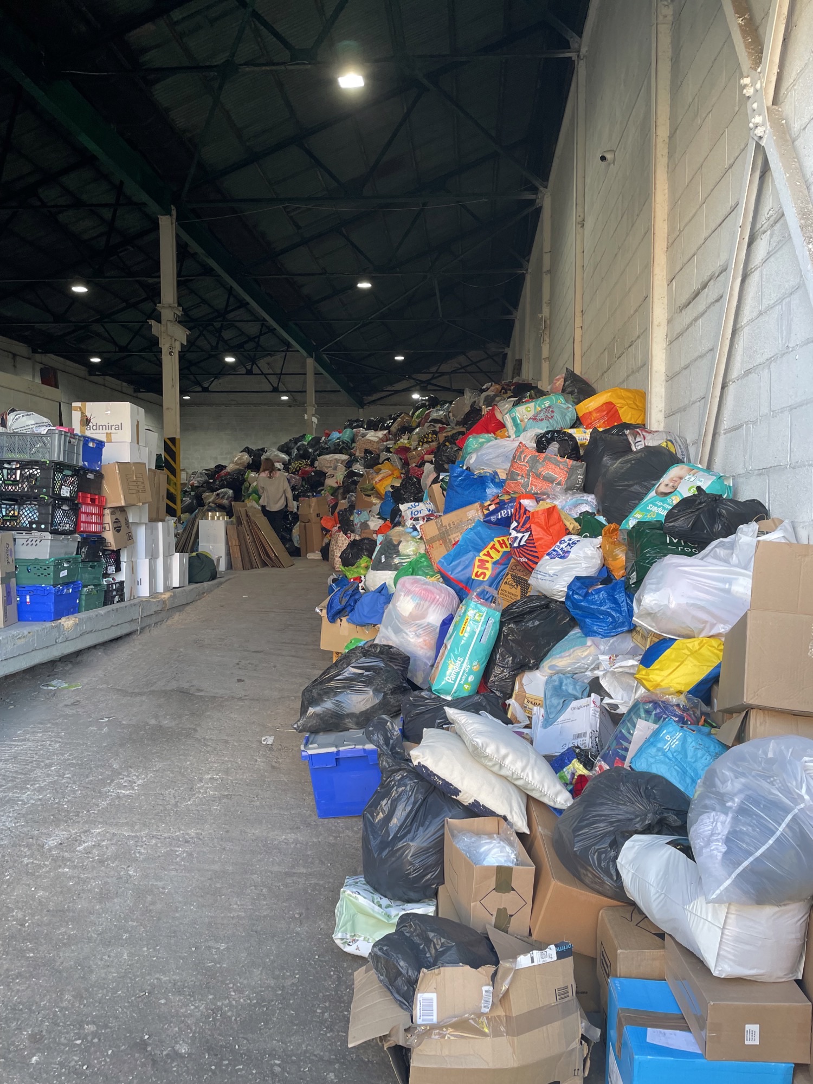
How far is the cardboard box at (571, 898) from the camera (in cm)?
173.6
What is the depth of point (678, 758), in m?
1.915
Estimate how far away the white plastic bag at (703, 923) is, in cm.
131.8
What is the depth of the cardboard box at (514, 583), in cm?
346.5
